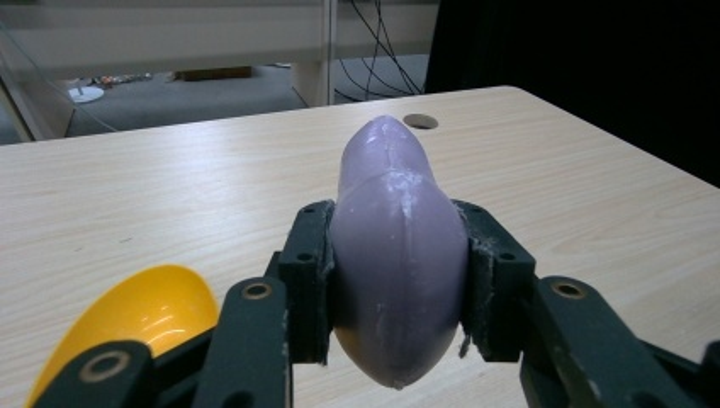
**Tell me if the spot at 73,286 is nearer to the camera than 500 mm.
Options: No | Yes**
Yes

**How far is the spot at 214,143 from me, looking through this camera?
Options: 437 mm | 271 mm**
437 mm

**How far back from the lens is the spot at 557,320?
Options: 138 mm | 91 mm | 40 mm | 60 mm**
60 mm

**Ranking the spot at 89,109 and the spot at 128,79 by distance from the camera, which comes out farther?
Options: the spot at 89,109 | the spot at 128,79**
the spot at 128,79

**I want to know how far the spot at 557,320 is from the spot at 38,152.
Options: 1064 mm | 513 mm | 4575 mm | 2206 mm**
513 mm

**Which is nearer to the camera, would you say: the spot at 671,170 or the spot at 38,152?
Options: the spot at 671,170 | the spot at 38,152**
the spot at 38,152

